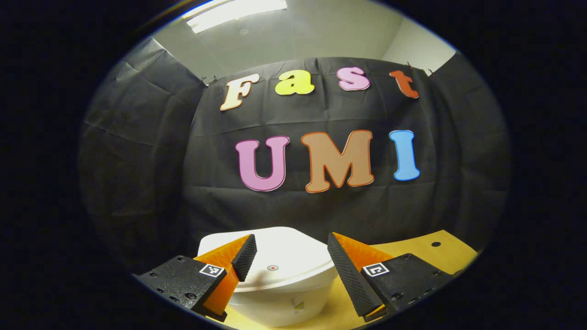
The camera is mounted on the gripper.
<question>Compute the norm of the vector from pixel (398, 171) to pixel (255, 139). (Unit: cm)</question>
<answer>71.3 centimetres</answer>
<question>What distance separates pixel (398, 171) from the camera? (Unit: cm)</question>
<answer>53.3 centimetres</answer>
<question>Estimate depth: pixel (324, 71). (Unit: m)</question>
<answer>0.654 metres</answer>
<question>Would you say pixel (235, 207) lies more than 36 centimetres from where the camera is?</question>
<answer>yep</answer>
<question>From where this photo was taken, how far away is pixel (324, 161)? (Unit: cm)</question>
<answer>61.9 centimetres</answer>
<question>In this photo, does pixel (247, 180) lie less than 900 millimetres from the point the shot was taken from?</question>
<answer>yep</answer>
